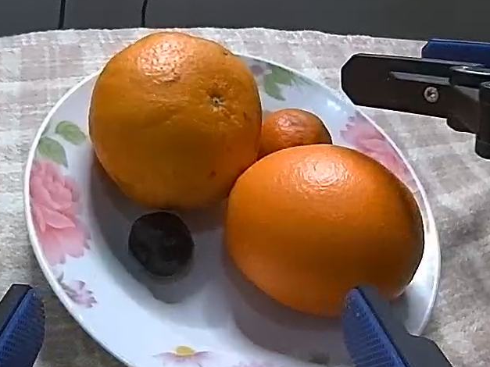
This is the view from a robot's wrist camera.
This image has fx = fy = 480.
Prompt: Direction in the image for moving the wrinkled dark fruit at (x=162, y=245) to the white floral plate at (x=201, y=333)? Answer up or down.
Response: down

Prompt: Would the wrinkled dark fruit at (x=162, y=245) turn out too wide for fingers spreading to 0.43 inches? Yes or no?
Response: Yes

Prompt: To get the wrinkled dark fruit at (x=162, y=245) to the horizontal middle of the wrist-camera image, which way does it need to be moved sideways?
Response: right

